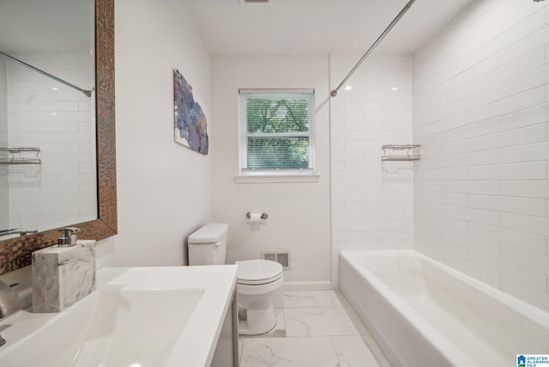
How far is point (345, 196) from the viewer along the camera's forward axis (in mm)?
2314

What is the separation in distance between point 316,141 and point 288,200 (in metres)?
0.68

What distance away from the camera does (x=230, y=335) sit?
0.89 metres

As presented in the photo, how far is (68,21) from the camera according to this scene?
0.69 m

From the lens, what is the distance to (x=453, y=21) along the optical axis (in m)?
1.82

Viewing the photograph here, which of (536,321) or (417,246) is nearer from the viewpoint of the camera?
(536,321)

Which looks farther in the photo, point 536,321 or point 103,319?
point 536,321

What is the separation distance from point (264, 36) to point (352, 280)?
232 cm

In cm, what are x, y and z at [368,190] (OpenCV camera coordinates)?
(98, 7, 231)

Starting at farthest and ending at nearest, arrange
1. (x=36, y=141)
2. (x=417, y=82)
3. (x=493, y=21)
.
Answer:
(x=417, y=82) > (x=493, y=21) > (x=36, y=141)

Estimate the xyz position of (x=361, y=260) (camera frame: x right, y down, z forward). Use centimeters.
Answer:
(85, 75, 217)

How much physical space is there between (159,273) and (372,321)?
4.99ft

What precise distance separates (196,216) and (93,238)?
3.51ft

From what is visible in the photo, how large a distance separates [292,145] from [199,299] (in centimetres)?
192

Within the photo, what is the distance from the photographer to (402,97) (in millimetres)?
2322

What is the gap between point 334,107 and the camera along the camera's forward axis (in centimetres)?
230

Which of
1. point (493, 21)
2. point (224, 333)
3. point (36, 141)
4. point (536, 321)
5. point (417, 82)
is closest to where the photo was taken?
point (36, 141)

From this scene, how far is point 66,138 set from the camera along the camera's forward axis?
66 cm

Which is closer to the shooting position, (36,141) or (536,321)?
(36,141)

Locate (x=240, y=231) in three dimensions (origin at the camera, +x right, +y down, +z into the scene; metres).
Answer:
(-0.35, 0.49, 2.28)

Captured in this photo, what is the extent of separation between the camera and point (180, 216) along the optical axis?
1.49 meters

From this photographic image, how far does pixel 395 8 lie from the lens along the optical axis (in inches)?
66.8

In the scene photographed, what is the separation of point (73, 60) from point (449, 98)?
7.95ft
